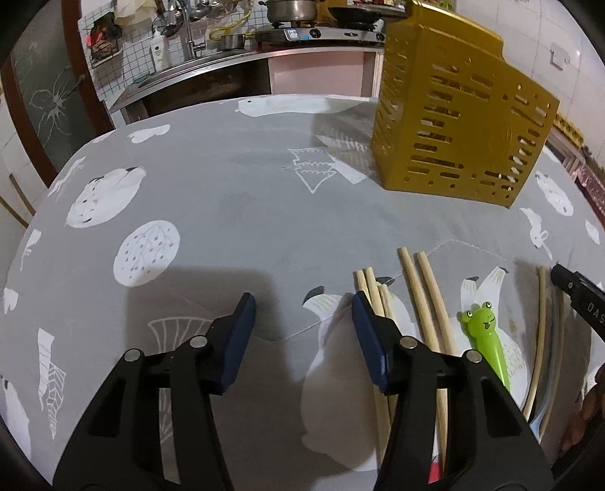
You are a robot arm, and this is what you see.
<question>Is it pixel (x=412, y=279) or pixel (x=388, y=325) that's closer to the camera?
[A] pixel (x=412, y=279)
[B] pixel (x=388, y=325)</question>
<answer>[B] pixel (x=388, y=325)</answer>
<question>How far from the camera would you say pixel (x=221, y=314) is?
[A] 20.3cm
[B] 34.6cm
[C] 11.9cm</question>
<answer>[C] 11.9cm</answer>
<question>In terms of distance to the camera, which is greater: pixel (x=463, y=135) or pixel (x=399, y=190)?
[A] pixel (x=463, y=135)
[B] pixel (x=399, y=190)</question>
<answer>[B] pixel (x=399, y=190)</answer>
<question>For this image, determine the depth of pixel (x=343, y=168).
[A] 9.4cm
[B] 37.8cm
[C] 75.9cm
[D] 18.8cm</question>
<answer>[D] 18.8cm</answer>
